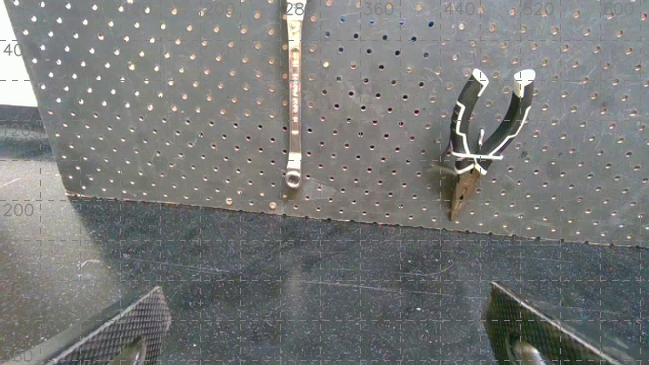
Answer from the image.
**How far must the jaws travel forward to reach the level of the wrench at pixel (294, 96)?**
Roughly 25.0 cm.

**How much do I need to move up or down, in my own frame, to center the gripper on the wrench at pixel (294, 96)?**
Up: 0.7 cm.

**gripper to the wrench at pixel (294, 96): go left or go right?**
Left.

